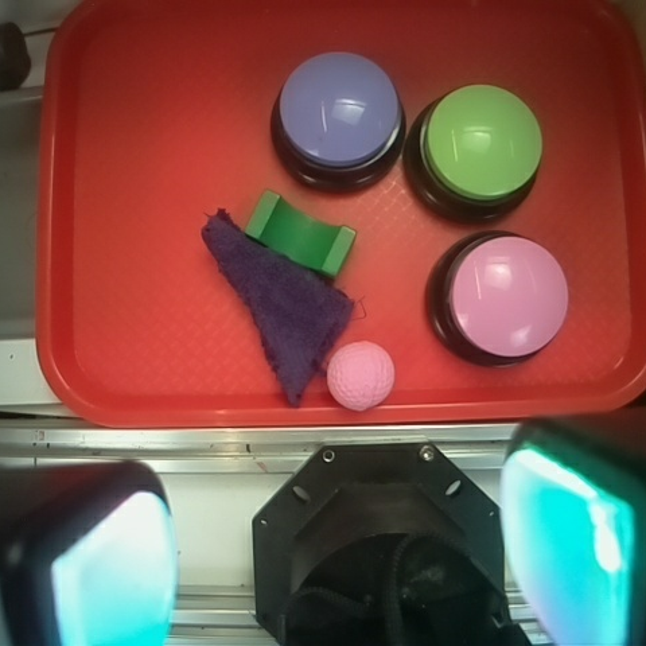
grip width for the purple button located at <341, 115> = 73 millimetres
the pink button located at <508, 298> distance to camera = 259 millimetres
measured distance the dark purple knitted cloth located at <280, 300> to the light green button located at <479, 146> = 151 millimetres
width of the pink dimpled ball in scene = 41 millimetres
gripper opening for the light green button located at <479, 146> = 73 millimetres
